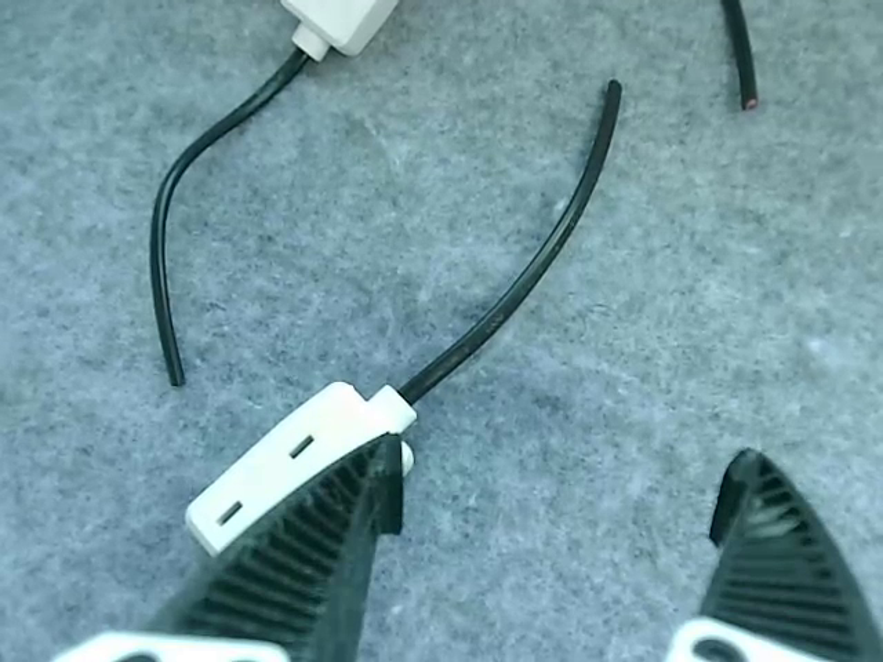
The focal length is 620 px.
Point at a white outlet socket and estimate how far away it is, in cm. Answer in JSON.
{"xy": [283, 470], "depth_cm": 14.8}
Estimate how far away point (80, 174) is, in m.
0.205
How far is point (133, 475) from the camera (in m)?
0.170
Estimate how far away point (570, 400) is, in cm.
17.0
